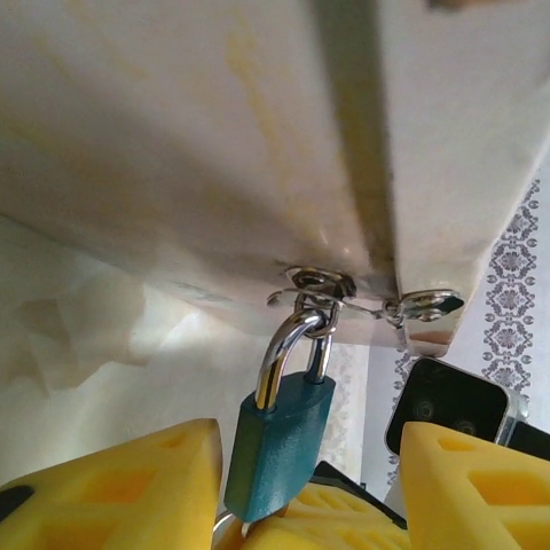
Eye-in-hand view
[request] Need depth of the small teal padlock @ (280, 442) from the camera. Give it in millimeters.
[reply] 89 mm
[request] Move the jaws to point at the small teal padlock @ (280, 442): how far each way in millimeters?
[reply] left 6 mm, up 4 mm
